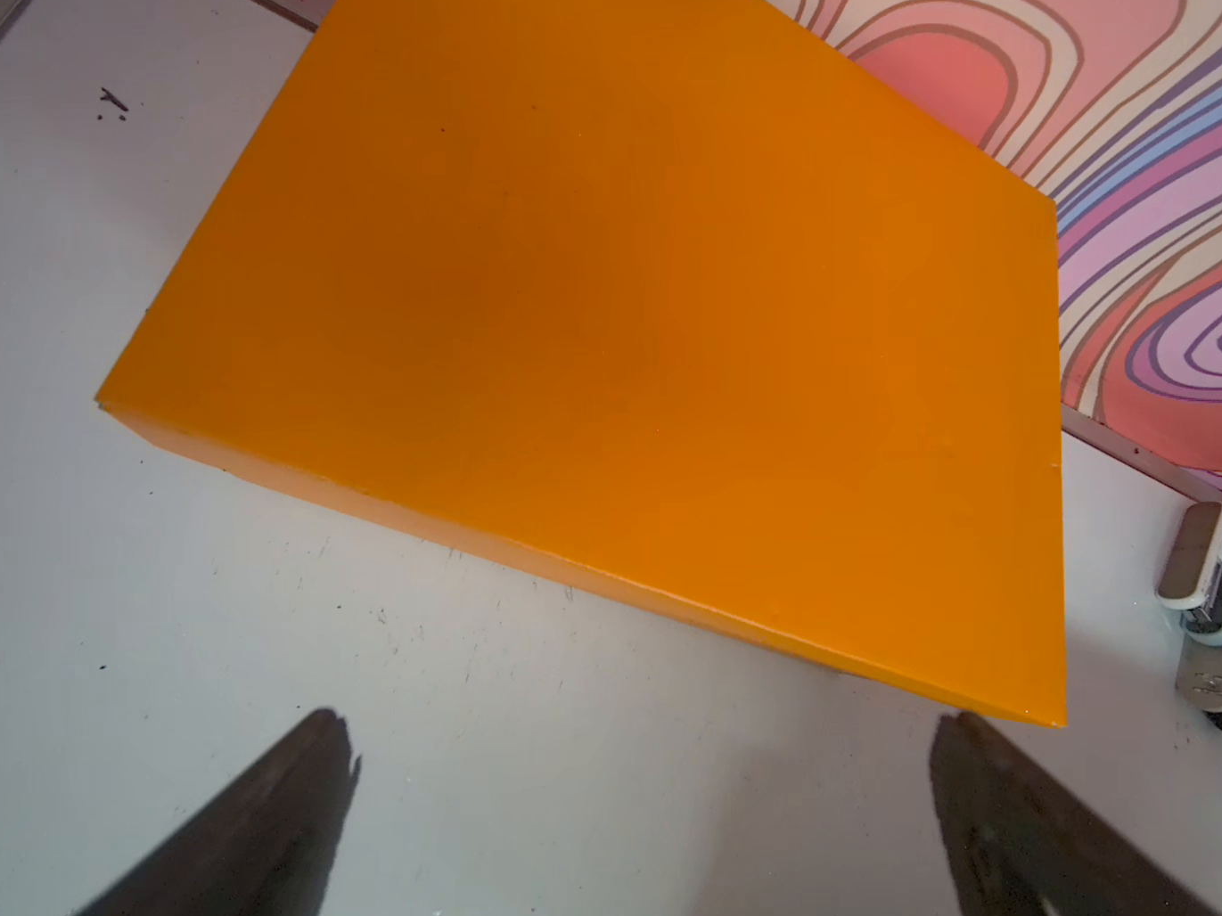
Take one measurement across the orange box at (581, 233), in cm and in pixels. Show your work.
Real size ≈ 34.1 cm
Edge pixels: (259, 128), (1055, 389)
Apparent size = √((1055 − 259)² + (389 − 128)²) = 838 px
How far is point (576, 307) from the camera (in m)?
0.20
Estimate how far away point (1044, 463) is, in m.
0.28
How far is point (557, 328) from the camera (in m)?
0.20
